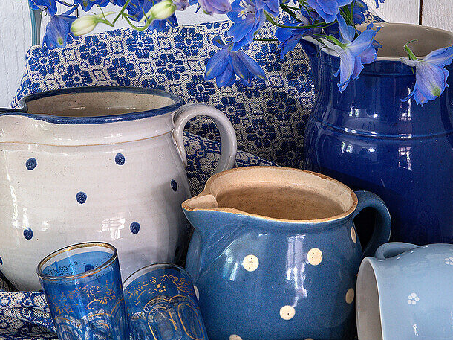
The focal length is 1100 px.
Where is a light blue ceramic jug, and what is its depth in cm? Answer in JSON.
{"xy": [278, 256], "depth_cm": 67.6}
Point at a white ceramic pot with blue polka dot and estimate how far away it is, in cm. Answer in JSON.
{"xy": [90, 175], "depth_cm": 72.0}
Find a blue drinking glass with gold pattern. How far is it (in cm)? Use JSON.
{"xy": [88, 311], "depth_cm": 66.2}
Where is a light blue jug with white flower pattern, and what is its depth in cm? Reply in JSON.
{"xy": [437, 309], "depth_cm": 65.9}
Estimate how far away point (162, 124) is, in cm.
75.3
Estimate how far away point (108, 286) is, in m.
0.665
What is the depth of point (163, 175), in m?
0.747
